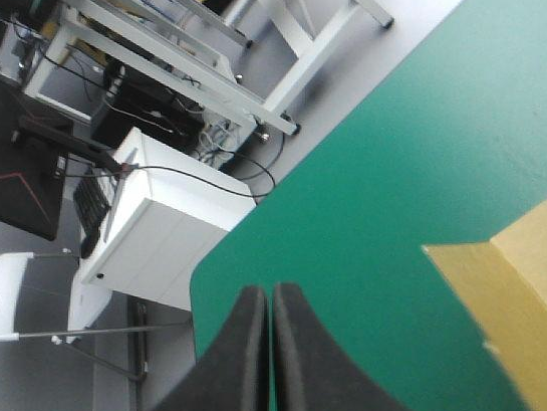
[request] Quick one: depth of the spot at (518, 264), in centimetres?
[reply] Approx. 37.9 centimetres.
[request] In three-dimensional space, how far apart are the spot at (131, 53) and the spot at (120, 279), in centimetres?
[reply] Approx. 110.7 centimetres.
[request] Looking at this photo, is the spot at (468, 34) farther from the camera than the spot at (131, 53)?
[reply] No.
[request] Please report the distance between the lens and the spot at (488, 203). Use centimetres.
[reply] Approx. 41.5 centimetres.
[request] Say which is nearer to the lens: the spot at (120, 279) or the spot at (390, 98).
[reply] The spot at (390, 98).
